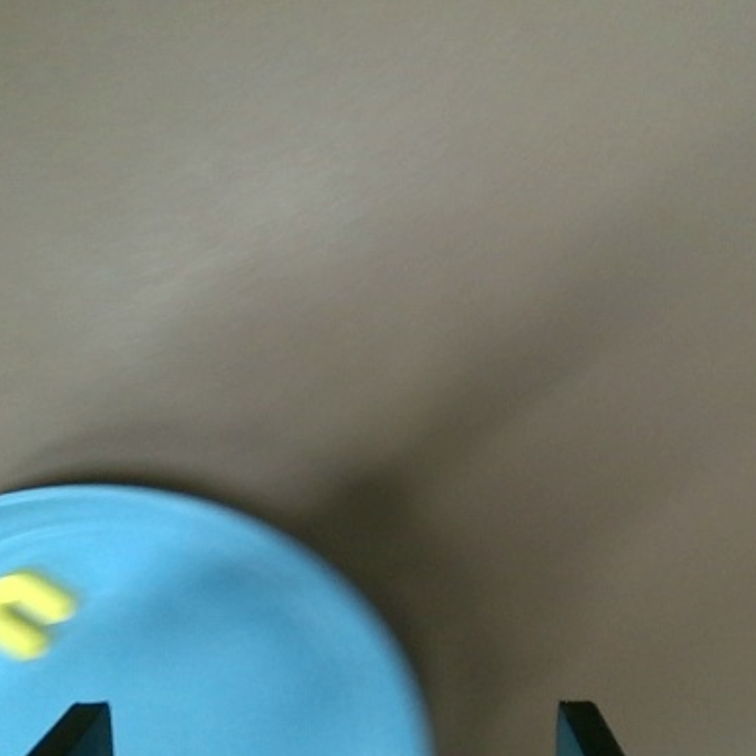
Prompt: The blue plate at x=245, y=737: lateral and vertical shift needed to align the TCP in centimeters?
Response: left by 3.5cm / down by 4.4cm

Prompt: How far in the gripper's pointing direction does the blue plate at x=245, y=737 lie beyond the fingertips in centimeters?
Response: 7.7cm

